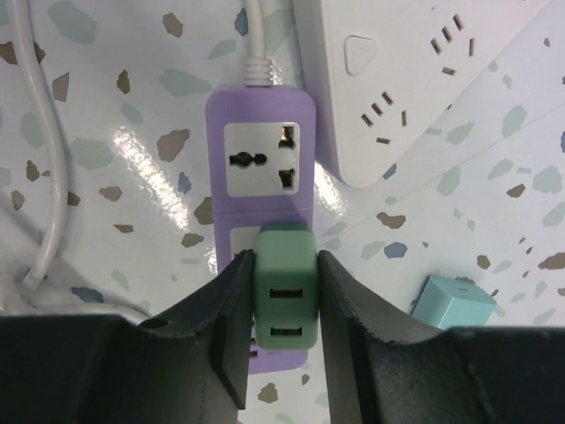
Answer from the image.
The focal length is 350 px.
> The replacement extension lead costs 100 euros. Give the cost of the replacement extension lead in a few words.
100 euros
> What depth does the camera see the surface at (x=371, y=115) at? No need to be exact.
About 15 centimetres.
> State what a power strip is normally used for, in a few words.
powering several electrical devices
> Let me check the distance from the surface at (x=278, y=30) to the light blue block near (x=455, y=305). No need to be exact.
About 19 centimetres.
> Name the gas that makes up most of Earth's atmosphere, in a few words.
nitrogen
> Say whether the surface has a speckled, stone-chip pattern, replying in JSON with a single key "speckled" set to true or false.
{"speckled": true}
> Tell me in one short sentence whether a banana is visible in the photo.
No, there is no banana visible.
